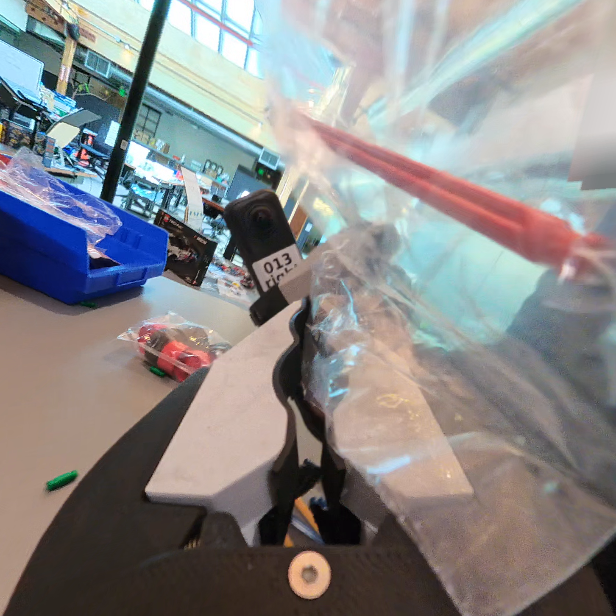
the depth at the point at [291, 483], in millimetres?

73 millimetres, roughly.

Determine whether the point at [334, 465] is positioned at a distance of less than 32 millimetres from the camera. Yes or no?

no

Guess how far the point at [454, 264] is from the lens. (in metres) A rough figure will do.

Around 0.06 metres.

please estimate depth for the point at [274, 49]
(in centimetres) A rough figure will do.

The camera is 8 centimetres from the point at [274, 49].

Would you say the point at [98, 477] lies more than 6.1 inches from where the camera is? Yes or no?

no

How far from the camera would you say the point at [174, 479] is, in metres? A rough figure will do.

The depth is 0.06 metres.

